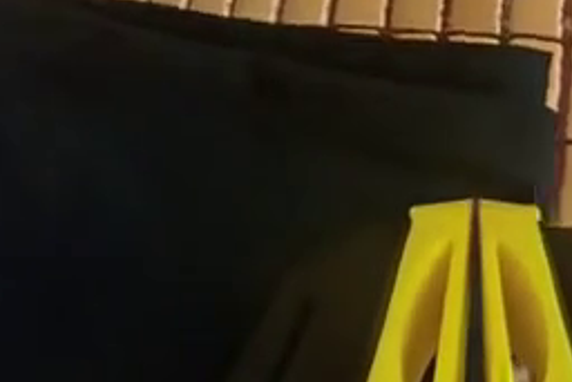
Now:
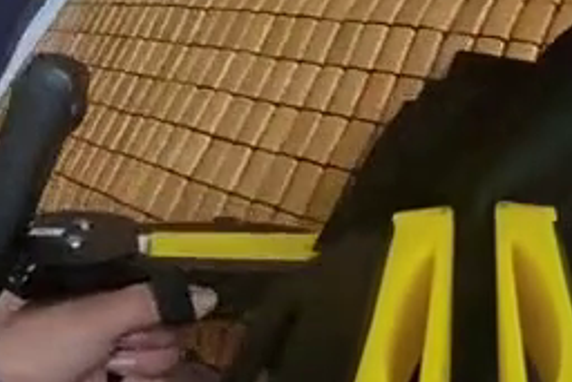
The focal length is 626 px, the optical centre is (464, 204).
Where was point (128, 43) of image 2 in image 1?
out of view
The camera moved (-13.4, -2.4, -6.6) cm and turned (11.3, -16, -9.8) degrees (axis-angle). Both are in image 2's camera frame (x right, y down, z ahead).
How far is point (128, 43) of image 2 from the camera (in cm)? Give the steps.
In image 1: out of view, so can't triangulate
Depth by eye ≈ 62.0 cm
